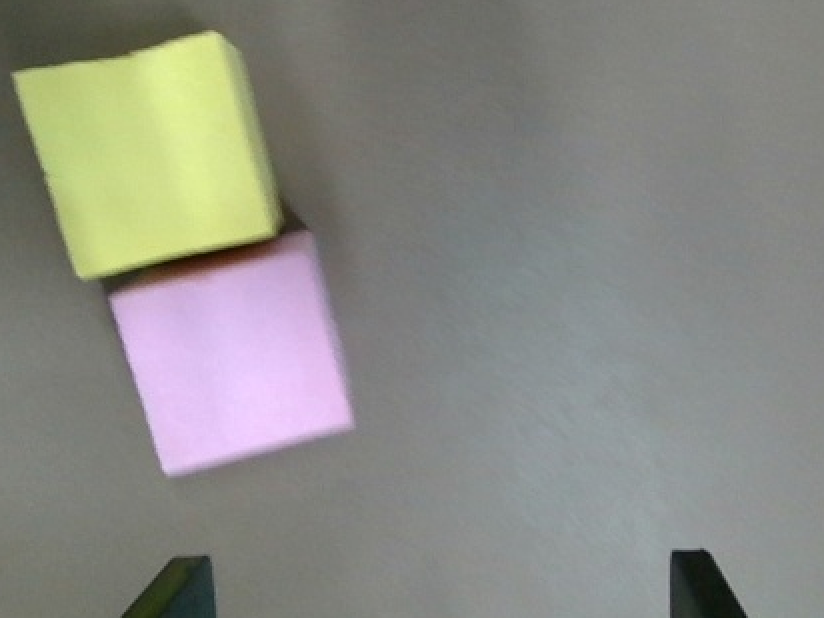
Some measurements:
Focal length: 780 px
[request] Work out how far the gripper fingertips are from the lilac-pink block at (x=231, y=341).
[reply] approx. 0.112m
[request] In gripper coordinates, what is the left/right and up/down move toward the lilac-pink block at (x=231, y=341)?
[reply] 0.070m left, then 0.031m up
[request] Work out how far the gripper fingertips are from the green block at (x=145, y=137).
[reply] approx. 0.150m
